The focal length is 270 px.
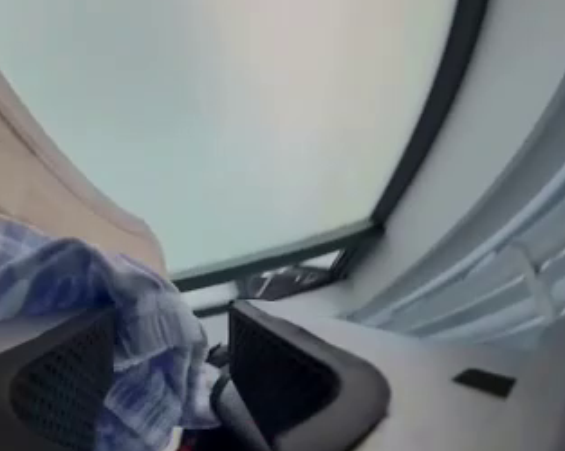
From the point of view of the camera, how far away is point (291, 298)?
8.299ft

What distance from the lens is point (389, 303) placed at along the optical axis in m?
2.459

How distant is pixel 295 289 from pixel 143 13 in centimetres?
237.4

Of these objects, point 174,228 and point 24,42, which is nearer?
point 24,42

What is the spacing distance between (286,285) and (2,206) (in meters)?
2.471

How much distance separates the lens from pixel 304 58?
0.648 m

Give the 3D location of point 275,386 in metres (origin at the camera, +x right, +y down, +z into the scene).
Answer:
(0.000, 0.048, 0.081)

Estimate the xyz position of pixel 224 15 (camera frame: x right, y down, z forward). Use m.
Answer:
(-0.091, -0.441, 0.465)

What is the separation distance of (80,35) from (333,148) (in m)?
0.906

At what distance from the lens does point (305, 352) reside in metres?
0.069

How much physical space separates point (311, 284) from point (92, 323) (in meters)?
2.541

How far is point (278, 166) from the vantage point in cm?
101.0

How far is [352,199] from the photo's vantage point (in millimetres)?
1488

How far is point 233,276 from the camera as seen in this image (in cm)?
165.7

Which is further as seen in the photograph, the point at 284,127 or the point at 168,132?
the point at 284,127

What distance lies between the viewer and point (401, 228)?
1.605 metres

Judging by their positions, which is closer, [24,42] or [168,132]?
[24,42]
